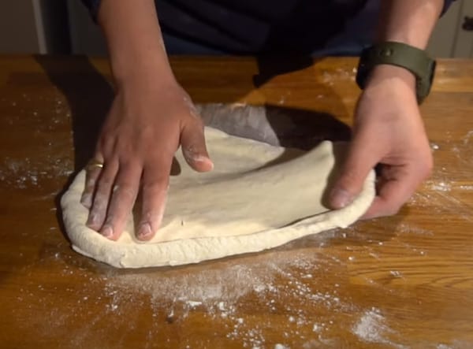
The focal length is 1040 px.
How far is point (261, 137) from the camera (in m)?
1.099
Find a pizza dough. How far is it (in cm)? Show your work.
Position in the image: (226, 206)
Opposite edges: (72, 241), (373, 175)
Span in the image = sqrt((373 - 72)^2 + (241 - 175)^2) = 308 px
True span ≈ 29.2 cm
Depth = focal length * true span / span in the image = 1040 * 29.2 / 308 = 98.6 cm
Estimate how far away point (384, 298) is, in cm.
93.0
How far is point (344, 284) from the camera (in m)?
0.942
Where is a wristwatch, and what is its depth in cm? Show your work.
Position in the image: (399, 60)
Opposite edges: (360, 56), (434, 72)
Span in the image = sqrt((434 - 360)^2 + (72 - 56)^2) = 76 px
True span ≈ 7.6 cm
Depth = focal length * true span / span in the image = 1040 * 7.6 / 76 = 104.0 cm
